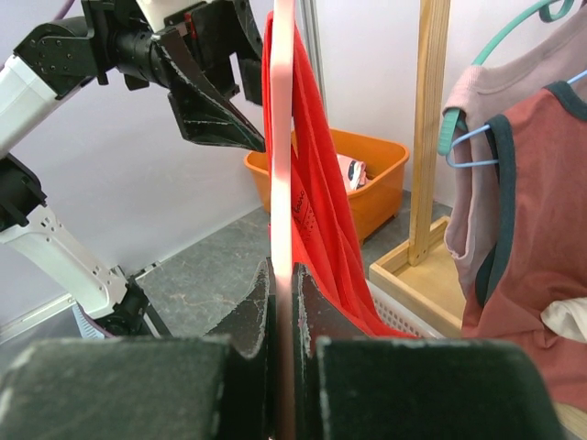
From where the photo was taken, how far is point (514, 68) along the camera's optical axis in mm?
373

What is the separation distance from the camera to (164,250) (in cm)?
99.2

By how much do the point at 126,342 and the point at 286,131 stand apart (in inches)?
4.09

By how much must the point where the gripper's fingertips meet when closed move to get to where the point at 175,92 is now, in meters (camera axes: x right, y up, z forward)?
(-0.098, 0.131, 0.157)

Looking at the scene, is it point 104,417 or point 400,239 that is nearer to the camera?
point 104,417

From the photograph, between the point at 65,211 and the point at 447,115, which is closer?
the point at 447,115

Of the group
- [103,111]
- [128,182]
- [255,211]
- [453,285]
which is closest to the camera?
[453,285]

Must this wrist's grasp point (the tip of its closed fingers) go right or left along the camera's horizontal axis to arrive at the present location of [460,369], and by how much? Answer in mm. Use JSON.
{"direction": "right", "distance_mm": 18}

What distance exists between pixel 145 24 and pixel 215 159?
0.655 meters

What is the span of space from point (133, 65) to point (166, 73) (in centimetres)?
7.6

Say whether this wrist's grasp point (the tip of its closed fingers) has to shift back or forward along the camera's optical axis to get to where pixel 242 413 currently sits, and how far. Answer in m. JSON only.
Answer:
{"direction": "back", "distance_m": 0.101}

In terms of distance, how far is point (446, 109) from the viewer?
0.355m

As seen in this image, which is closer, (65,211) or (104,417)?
(104,417)

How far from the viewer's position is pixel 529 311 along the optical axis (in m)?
0.516

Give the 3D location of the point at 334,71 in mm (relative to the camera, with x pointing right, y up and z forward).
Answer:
(123, 435, 1035)

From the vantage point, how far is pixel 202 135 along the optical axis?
0.340m

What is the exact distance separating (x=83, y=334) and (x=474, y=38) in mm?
1007

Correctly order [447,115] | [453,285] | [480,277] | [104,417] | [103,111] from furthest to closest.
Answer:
[103,111]
[453,285]
[480,277]
[447,115]
[104,417]

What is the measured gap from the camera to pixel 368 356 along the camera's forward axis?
34 millimetres

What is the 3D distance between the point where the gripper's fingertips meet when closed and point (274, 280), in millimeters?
29

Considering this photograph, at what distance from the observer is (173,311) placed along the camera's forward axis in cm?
76.9

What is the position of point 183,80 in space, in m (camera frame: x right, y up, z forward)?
(-0.090, 0.118, 0.299)

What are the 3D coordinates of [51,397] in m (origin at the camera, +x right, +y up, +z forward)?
(-0.021, -0.016, 0.031)

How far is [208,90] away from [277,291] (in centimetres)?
23.8

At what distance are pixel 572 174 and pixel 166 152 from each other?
81.3 cm

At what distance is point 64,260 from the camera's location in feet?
1.715

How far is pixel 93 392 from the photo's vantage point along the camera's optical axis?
32 mm
